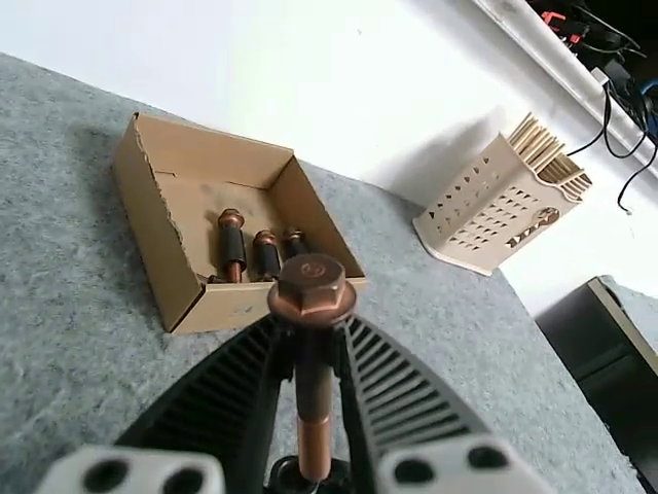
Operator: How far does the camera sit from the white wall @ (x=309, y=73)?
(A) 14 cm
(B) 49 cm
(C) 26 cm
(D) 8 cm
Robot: (B) 49 cm
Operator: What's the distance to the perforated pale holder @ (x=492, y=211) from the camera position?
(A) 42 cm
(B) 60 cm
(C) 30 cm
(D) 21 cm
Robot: (B) 60 cm
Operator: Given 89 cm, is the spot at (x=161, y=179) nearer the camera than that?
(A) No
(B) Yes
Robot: (B) Yes
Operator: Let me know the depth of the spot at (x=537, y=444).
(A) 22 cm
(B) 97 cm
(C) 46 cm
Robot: (C) 46 cm
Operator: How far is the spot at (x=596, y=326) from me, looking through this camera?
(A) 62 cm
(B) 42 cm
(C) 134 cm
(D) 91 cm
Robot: (C) 134 cm
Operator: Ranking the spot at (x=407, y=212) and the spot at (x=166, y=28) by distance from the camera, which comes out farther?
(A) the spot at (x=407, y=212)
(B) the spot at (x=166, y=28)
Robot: (A) the spot at (x=407, y=212)
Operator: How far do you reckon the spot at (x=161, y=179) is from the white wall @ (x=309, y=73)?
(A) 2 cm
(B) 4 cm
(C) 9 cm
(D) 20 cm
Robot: (D) 20 cm
